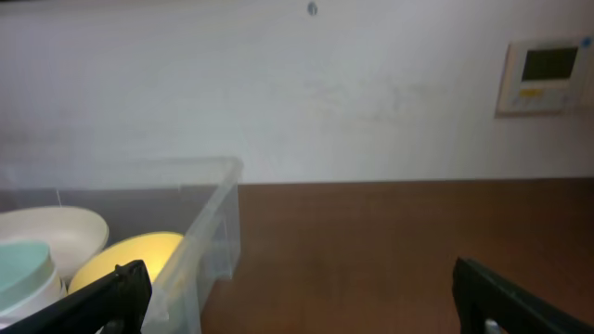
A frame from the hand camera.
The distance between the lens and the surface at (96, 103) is 62.7cm.
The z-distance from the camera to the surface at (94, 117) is 63.8cm.
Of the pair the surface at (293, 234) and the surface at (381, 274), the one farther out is the surface at (293, 234).
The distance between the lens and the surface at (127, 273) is 8.4cm.
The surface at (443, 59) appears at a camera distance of 53.9cm.
